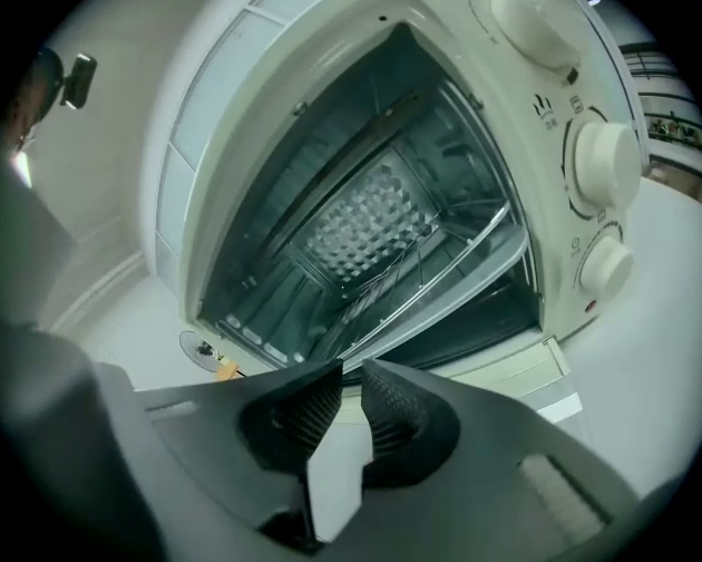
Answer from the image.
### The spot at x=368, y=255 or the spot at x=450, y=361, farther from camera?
the spot at x=368, y=255

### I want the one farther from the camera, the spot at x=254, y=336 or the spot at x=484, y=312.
the spot at x=254, y=336

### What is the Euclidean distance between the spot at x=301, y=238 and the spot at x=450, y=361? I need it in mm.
about 326 millimetres

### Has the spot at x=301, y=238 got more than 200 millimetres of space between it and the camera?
yes

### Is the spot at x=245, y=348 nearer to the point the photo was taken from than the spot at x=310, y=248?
yes

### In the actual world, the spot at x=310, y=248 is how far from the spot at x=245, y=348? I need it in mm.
about 228 millimetres

